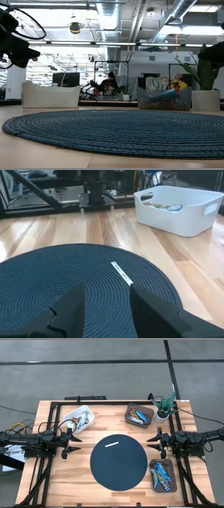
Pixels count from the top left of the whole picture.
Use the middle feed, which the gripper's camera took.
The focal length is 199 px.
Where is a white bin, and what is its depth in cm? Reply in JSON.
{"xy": [186, 221], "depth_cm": 45.7}
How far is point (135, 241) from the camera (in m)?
0.48
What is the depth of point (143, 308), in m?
0.09
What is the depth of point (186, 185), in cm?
415.6
